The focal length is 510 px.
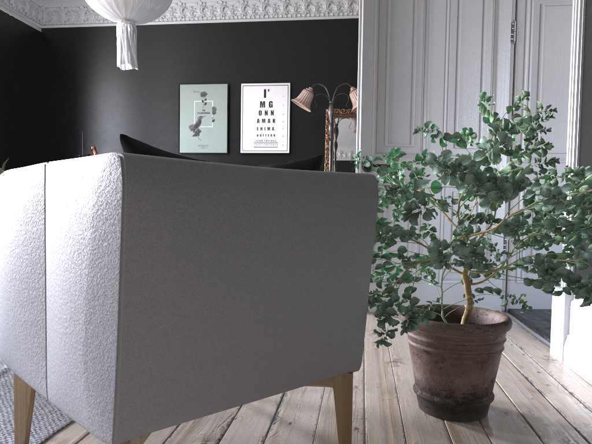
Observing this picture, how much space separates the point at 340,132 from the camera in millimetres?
7659

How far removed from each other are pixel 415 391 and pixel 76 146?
308 inches

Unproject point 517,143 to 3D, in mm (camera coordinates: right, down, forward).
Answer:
(1543, -621, 3567)

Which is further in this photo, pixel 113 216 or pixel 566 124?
pixel 566 124

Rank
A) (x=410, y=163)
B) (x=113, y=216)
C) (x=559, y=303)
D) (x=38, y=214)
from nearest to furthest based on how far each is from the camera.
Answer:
(x=113, y=216)
(x=38, y=214)
(x=410, y=163)
(x=559, y=303)

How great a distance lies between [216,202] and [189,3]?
308 inches

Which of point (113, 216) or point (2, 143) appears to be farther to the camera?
point (2, 143)

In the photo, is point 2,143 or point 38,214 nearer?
point 38,214

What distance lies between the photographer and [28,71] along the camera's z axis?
7961 millimetres

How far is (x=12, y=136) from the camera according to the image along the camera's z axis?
7.63m

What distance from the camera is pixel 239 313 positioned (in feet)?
3.52

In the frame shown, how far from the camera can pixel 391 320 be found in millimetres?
1454

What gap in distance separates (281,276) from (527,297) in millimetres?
2999

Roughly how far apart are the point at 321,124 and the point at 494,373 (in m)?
6.39

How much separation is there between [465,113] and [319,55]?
4.64 meters

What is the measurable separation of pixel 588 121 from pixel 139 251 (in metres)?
2.15

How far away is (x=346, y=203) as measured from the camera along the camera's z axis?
127cm

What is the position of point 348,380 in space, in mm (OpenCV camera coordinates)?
(145, 404, 1401)

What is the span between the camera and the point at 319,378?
4.31 ft

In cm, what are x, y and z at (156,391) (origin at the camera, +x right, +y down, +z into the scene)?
(-27, 31, 99)

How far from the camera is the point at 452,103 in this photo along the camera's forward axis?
3495 mm

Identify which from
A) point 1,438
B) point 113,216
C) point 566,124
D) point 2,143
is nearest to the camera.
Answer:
point 113,216

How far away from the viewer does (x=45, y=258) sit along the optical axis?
3.84ft
